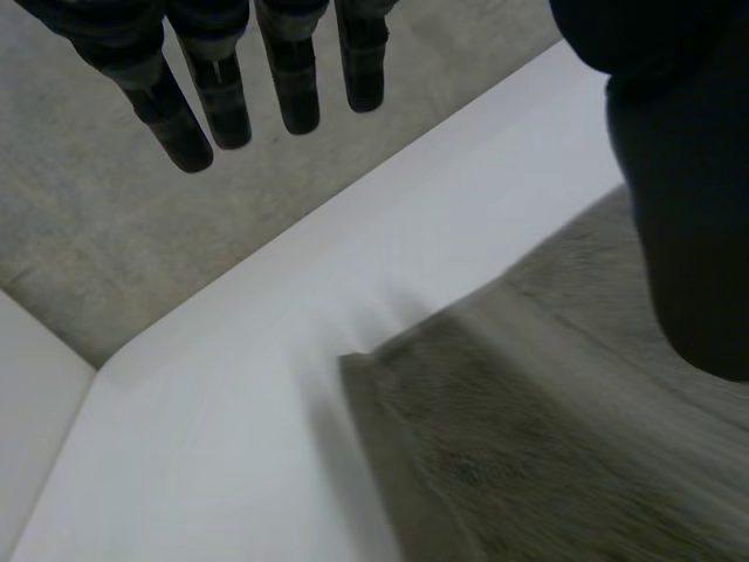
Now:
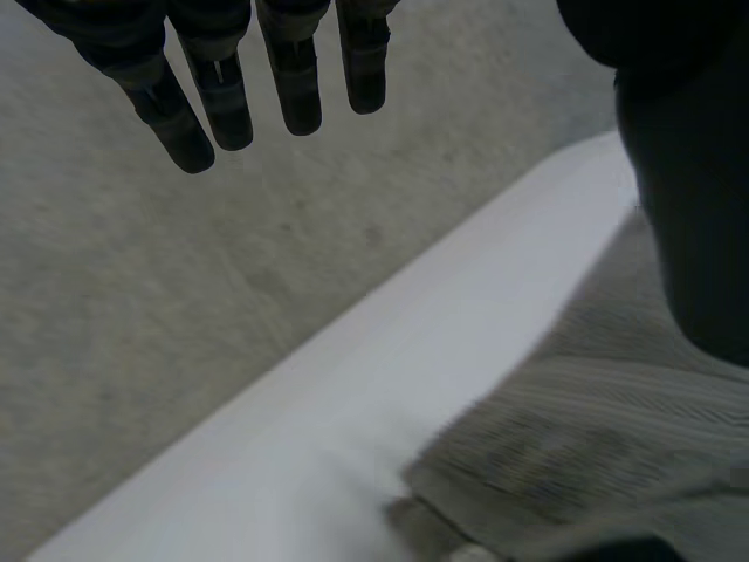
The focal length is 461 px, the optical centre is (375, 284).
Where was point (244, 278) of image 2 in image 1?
[409, 23]
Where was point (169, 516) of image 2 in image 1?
[366, 236]
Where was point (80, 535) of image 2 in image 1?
[269, 257]
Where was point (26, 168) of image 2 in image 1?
out of view
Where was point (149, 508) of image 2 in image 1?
[337, 234]
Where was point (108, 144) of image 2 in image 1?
out of view
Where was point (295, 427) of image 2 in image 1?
[491, 163]
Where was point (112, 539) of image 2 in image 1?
[309, 255]
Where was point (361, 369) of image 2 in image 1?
[560, 112]
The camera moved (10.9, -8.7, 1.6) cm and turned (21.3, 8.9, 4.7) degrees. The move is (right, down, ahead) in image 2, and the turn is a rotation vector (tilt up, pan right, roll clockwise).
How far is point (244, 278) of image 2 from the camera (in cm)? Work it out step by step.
Match in image 1: (409, 23)
Lens distortion: small
Without the rotation = (409, 23) rotated by (-21.3, -8.9, -4.7) degrees = (324, 218)
Parallax in x = 324 - 244 = 80 px
Pixels from centre = 324 - 375 = -51 px
Depth = (focal length * move right - pixels from centre * move ahead) / parallax = (461 * 10.9 - (-51) * 1.6) / 80 = (5024.9 - (-81.6)) / 80 = 5106.5 / 80 = 63.8 cm
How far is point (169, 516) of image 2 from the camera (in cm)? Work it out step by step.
Match in image 1: (366, 236)
Lens distortion: small
Without the rotation = (366, 236) rotated by (-21.3, -8.9, -4.7) degrees = (295, 415)
Parallax in x = 295 - 169 = 126 px
Pixels from centre = 295 - 375 = -80 px
Depth = (focal length * move right - pixels from centre * move ahead) / parallax = (461 * 10.9 - (-80) * 1.6) / 126 = (5024.9 - (-128)) / 126 = 5152.9 / 126 = 40.9 cm
